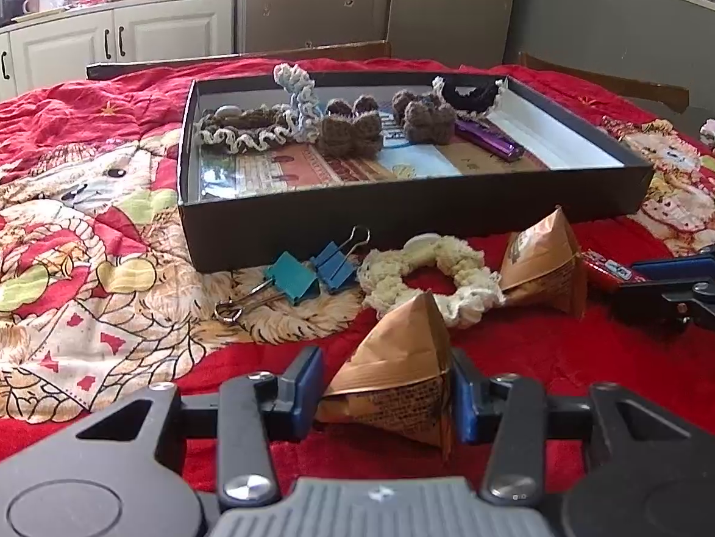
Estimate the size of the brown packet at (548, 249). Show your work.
Actual size ~ 4.4 cm
Edge pixels: (540, 303), (555, 210)
Apparent size = sqrt((555 - 540)**2 + (303 - 210)**2) = 94 px
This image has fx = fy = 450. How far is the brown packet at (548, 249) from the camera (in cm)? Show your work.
Depth = focal length * actual size / apparent size = 450 * 4.4 / 94 = 21.1 cm
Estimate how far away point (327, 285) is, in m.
0.214
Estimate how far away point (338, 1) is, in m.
1.219
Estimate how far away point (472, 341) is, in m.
0.196
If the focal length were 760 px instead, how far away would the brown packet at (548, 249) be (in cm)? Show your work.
Depth = focal length * actual size / apparent size = 760 * 4.4 / 94 = 35.6 cm
